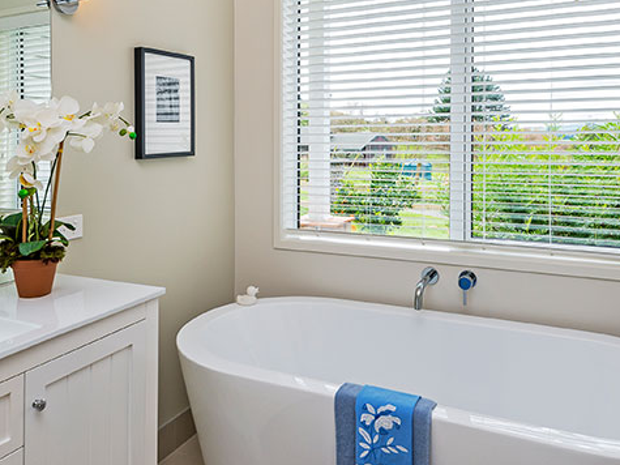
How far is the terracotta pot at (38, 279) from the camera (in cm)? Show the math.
Edges: (12, 266), (58, 266)
True span ≈ 13.5 cm
Span in the image = 58 − 12 = 46 px
Focal length ≈ 620 px
Distance = focal length × true span / span in the image = 620 × 13.5 / 46 = 182.0 cm
